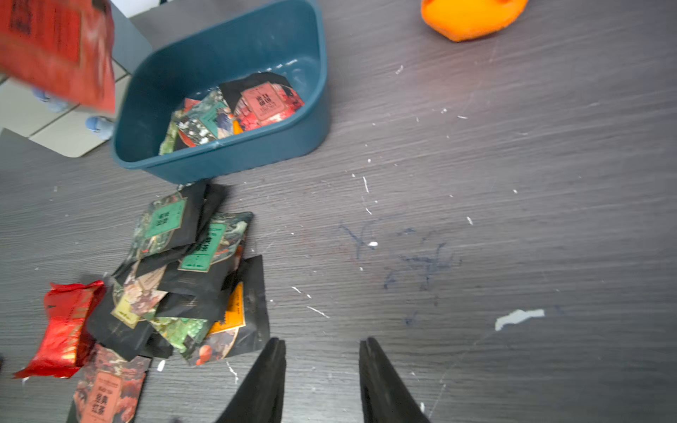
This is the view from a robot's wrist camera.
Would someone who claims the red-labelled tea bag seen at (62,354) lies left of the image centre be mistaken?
No
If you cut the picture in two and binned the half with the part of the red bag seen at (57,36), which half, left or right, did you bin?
Left
